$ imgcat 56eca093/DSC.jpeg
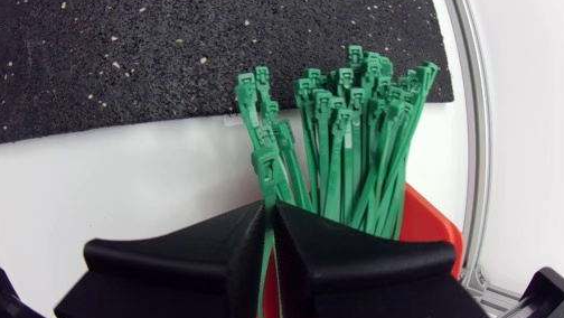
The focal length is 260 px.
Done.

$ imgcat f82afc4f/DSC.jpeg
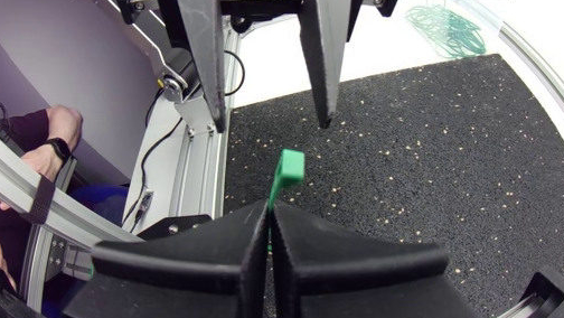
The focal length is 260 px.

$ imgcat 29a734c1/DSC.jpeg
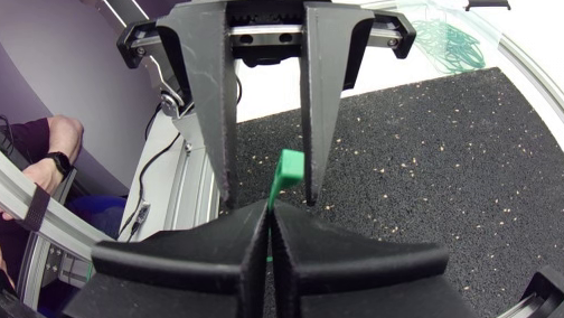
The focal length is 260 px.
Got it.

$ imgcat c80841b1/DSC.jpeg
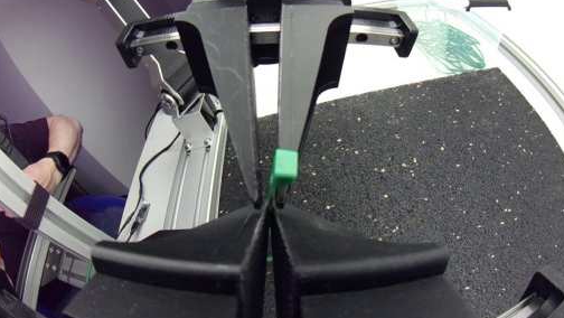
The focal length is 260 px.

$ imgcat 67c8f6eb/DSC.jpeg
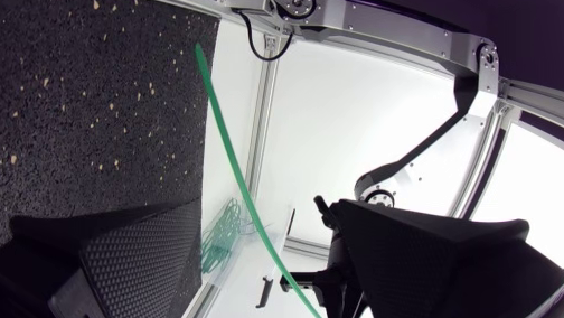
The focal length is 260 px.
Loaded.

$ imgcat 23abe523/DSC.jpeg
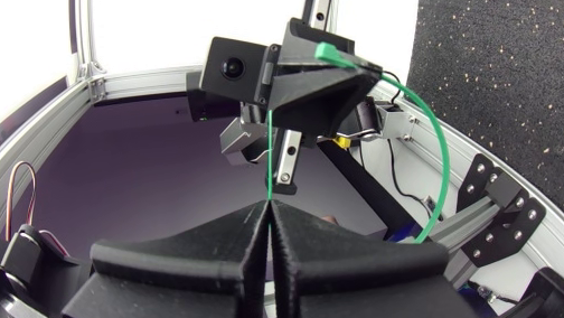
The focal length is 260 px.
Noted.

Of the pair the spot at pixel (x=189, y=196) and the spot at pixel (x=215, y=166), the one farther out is the spot at pixel (x=215, y=166).
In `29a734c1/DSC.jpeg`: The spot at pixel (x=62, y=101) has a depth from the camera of ninety-nine centimetres.
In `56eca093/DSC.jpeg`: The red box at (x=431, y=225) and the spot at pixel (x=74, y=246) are twenty-seven centimetres apart.
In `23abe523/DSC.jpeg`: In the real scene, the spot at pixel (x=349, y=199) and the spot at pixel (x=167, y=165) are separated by one hundred fifty-one centimetres, point to point.
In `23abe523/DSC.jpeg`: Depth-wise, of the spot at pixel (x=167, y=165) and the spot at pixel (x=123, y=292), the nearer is the spot at pixel (x=123, y=292).
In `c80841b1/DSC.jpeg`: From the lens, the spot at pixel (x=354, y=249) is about five centimetres away.
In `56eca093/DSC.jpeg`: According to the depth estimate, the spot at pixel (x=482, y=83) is thirty-one centimetres from the camera.
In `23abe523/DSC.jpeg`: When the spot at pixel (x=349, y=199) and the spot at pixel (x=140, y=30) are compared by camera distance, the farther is the spot at pixel (x=349, y=199).
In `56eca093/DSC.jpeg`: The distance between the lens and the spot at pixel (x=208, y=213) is nineteen centimetres.
